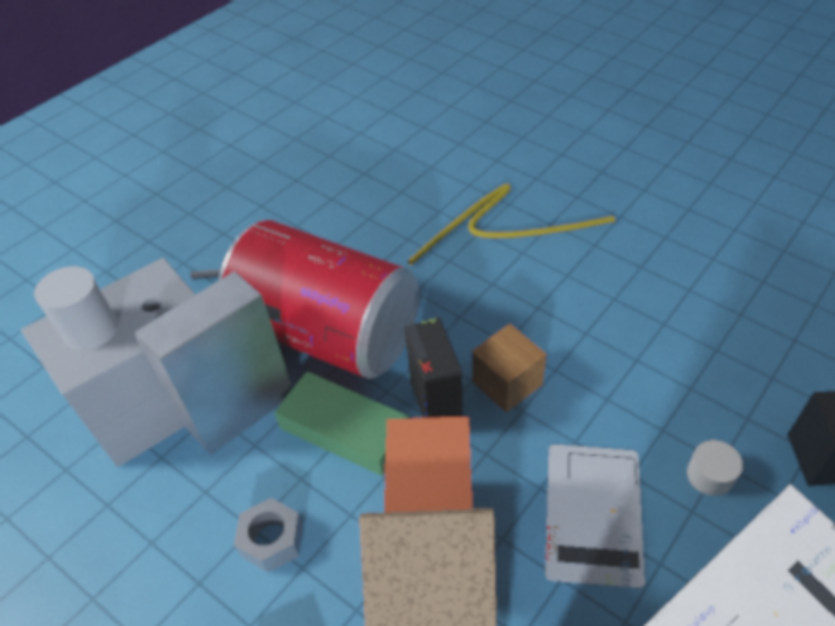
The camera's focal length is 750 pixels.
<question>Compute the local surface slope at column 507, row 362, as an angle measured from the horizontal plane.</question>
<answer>Approximately 0 degrees.</answer>
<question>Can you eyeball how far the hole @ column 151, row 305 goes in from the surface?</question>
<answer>Approximately 0.009 meters.</answer>
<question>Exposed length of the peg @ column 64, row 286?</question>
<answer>Approximately 0.035 meters.</answer>
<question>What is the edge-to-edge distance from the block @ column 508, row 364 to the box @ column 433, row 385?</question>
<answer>Approximately 0.016 meters.</answer>
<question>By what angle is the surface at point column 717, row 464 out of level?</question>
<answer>Approximately 0 degrees.</answer>
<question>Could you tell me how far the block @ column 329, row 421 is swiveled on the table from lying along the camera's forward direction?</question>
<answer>Approximately 57 degrees.</answer>
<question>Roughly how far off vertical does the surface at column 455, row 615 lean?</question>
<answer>Approximately 43 degrees.</answer>
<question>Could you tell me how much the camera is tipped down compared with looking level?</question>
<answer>Approximately 49 degrees.</answer>
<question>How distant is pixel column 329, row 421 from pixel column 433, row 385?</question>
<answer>Approximately 0.072 meters.</answer>
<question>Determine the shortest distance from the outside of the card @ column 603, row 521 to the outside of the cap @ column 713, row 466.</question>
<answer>Approximately 0.029 meters.</answer>
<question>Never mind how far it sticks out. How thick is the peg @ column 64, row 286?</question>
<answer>Approximately 0.029 meters.</answer>
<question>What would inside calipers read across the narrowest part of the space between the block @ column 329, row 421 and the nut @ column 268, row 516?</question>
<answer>Approximately 0.047 meters.</answer>
